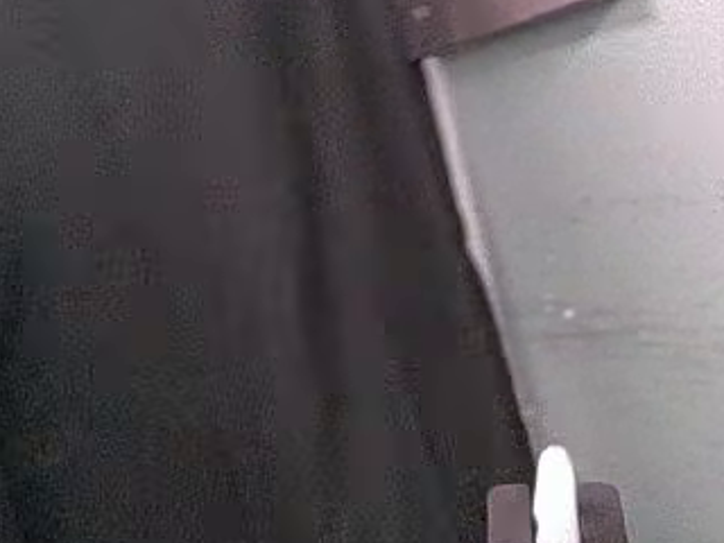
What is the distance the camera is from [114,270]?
88.4cm

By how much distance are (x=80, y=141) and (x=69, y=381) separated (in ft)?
0.725

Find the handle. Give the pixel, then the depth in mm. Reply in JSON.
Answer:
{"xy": [555, 541], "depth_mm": 137}

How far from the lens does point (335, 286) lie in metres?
0.966

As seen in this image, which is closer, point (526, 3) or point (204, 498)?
point (526, 3)

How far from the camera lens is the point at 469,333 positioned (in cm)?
96.2

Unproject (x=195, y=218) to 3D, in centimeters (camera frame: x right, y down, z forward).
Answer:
(-16.1, -5.4, 90.8)

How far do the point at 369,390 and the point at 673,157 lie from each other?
0.414 meters

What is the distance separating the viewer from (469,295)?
962 millimetres

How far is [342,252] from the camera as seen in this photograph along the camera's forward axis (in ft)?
3.154

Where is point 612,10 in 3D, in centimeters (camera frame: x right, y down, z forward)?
(22.4, -23.5, 76.4)

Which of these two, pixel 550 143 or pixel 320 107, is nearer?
pixel 550 143

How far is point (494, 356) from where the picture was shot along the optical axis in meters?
0.970

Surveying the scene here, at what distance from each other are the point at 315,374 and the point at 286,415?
0.051m

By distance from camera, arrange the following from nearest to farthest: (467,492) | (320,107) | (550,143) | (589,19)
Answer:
(589,19) → (550,143) → (320,107) → (467,492)

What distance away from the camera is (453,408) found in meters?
0.983

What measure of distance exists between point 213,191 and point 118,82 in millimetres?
136

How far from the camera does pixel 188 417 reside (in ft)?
3.054
